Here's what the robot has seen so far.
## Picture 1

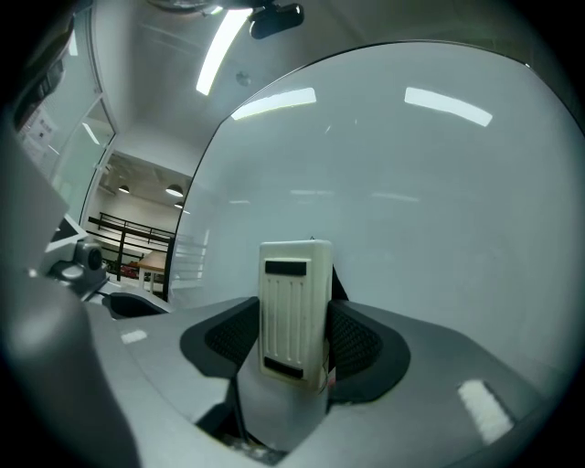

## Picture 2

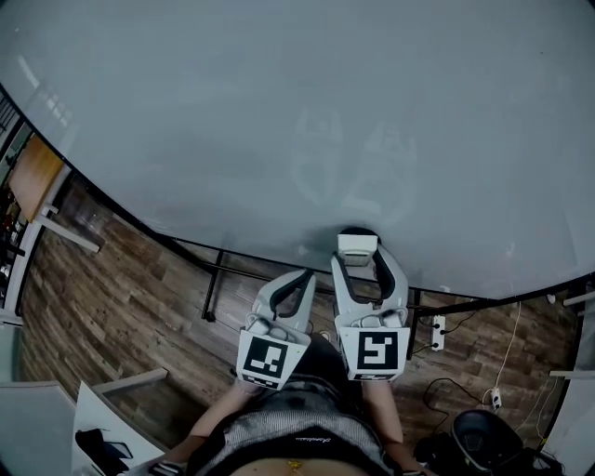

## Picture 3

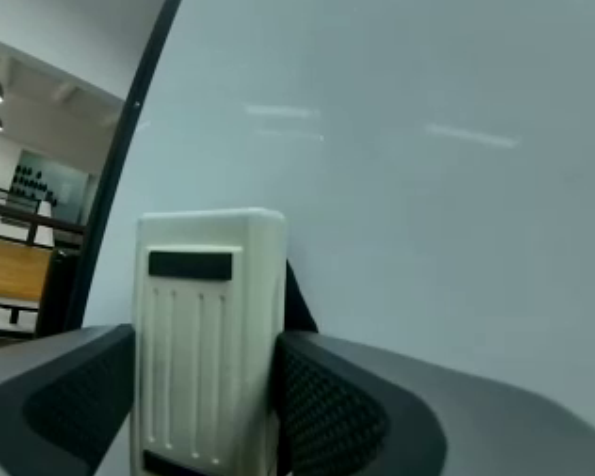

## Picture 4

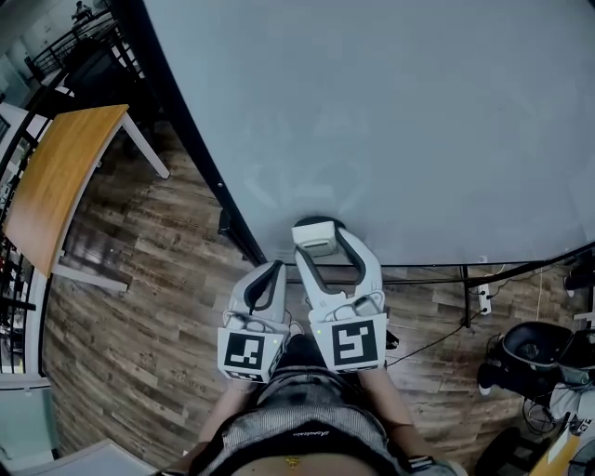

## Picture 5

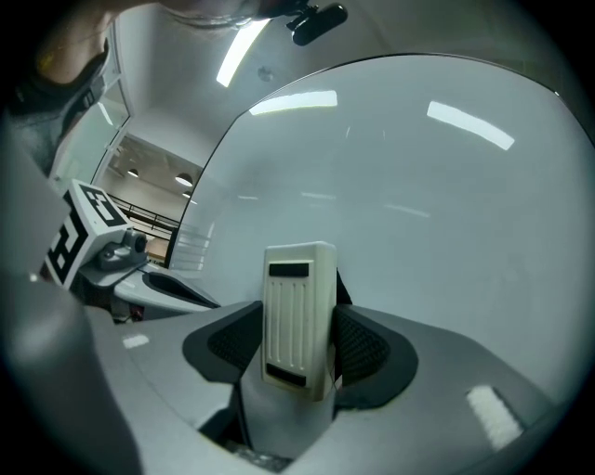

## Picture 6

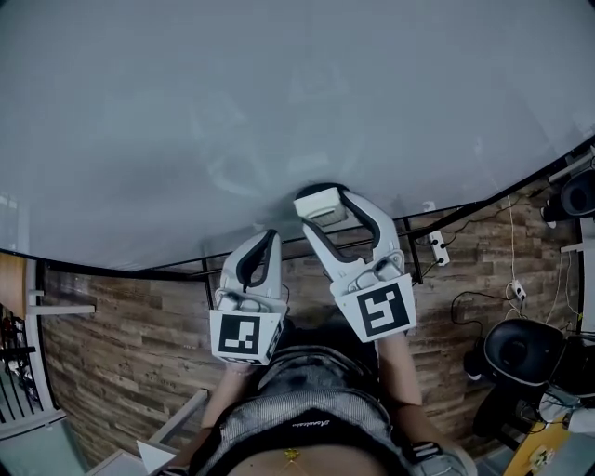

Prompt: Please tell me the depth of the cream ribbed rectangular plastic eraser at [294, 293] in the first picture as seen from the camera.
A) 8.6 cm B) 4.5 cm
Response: A

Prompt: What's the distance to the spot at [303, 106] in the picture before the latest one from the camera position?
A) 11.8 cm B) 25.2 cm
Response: B

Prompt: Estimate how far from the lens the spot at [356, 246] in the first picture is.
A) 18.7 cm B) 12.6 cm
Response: B

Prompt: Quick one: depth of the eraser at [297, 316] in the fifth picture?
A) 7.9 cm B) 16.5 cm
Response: A

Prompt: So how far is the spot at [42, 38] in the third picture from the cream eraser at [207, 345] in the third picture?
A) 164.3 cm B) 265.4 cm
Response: B

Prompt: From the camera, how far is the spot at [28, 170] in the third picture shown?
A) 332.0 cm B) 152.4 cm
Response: A

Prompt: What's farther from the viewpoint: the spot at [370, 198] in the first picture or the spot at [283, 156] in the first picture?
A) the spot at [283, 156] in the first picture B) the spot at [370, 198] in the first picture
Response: A

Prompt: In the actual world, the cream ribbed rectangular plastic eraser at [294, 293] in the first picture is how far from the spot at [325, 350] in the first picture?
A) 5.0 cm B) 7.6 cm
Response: A

